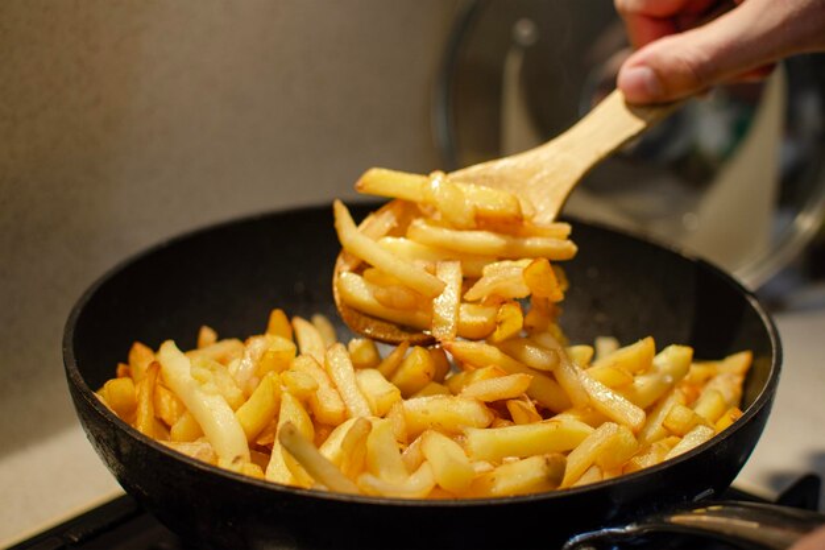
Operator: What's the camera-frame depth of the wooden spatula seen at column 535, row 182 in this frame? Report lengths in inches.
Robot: 24.0 inches
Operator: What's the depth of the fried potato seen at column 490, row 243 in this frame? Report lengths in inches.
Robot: 22.1 inches
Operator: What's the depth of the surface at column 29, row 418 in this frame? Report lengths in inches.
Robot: 25.9 inches
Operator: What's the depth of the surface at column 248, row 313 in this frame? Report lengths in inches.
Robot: 26.0 inches
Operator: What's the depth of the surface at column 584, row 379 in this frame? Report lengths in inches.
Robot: 21.3 inches
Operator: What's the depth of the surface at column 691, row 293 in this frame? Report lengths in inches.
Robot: 25.0 inches
